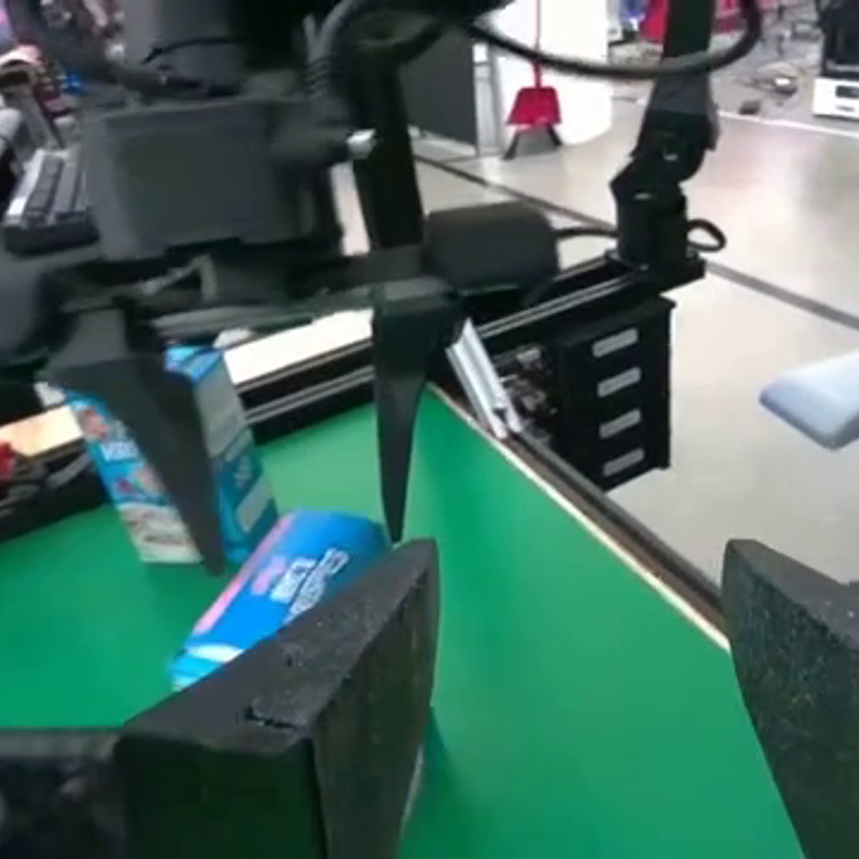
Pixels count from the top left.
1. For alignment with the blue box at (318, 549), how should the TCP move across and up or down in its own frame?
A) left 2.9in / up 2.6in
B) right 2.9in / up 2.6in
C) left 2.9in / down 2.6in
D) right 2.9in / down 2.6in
C) left 2.9in / down 2.6in
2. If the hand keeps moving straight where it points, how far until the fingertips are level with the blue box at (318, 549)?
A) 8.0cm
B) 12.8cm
B) 12.8cm
